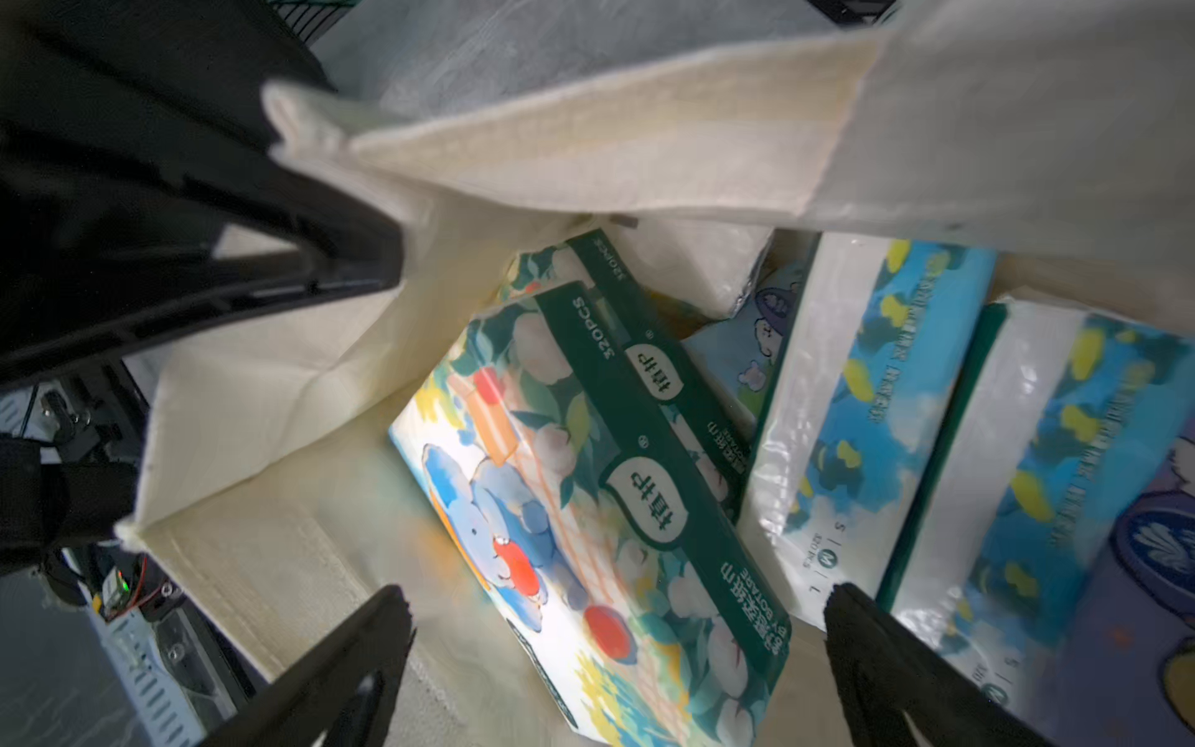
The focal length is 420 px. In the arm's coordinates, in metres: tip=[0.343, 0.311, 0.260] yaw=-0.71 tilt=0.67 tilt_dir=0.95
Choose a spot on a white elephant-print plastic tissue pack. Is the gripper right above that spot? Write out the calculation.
White elephant-print plastic tissue pack: pixel (568, 505)
Spot straight below the gripper: (618, 572)
Offset right in the image: about -0.015 m
Offset up in the image: about 0.019 m
Image right, in the arm's axes = (cos(yaw), sin(yaw)) = (cos(-0.71), sin(-0.71)) = (0.758, -0.652)
Image up, in the arm's axes = (-sin(yaw), cos(yaw)) = (0.652, 0.758)
Move = offset right * image right + offset up * image up = -0.015 * (0.758, -0.652) + 0.019 * (0.652, 0.758) = (0.001, 0.024) m
Goal = tip + move = (0.343, 0.311) + (0.001, 0.024) = (0.344, 0.335) m
Distance to move = sqrt(0.001^2 + 0.024^2) = 0.024 m
Lined up (within 0.02 m)? 0.024 >= 0.02, so no
